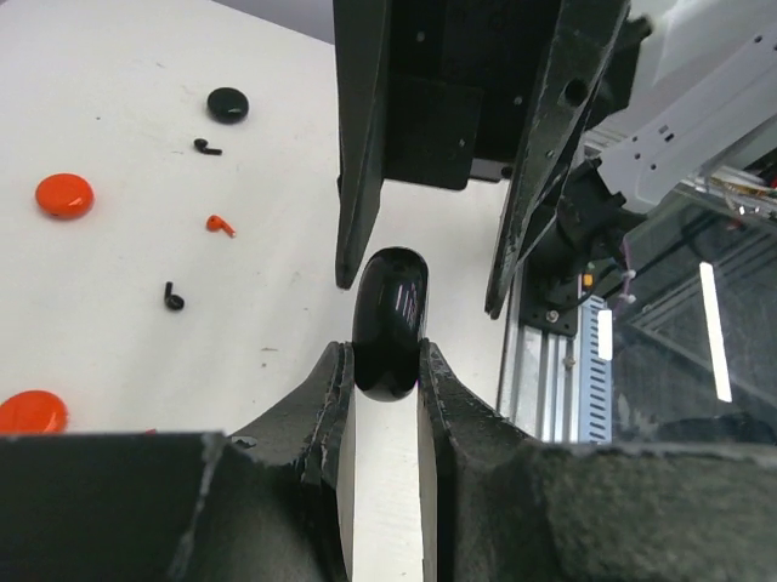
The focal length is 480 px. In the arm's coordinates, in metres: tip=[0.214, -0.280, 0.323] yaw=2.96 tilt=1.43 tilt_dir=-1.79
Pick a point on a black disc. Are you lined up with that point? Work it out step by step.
Black disc: pixel (390, 314)
Going straight down, the gripper lands at: (389, 353)
Gap right in the picture ~ -0.004 m
Gap up in the picture ~ 0.001 m
Picture right, in the arm's axes = (cos(yaw), sin(yaw)) = (cos(2.96), sin(2.96)) = (-0.984, 0.181)
Picture up, in the arm's axes = (-sin(yaw), cos(yaw)) = (-0.181, -0.984)
Move = gap right * picture right + gap up * picture up = -0.004 * (-0.984, 0.181) + 0.001 * (-0.181, -0.984) = (0.004, -0.002) m
Goal = tip + move = (0.214, -0.280) + (0.004, -0.002) = (0.218, -0.282) m
Length of the move = sqrt(0.004**2 + (-0.002)**2) = 0.004 m
Lined up (within 0.02 m)? 0.004 < 0.02, so yes
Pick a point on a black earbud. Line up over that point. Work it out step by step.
Black earbud: pixel (174, 302)
Going straight down, the gripper lands at: (389, 353)
Gap right in the picture ~ -0.148 m
Gap up in the picture ~ 0.164 m
Picture right, in the arm's axes = (cos(yaw), sin(yaw)) = (cos(2.96), sin(2.96)) = (-0.984, 0.181)
Picture up, in the arm's axes = (-sin(yaw), cos(yaw)) = (-0.181, -0.984)
Move = gap right * picture right + gap up * picture up = -0.148 * (-0.984, 0.181) + 0.164 * (-0.181, -0.984) = (0.116, -0.188) m
Goal = tip + move = (0.214, -0.280) + (0.116, -0.188) = (0.330, -0.468) m
Length of the move = sqrt(0.116**2 + (-0.188)**2) = 0.221 m
Lined up before the move (within 0.02 m)? 0.221 >= 0.02, so no
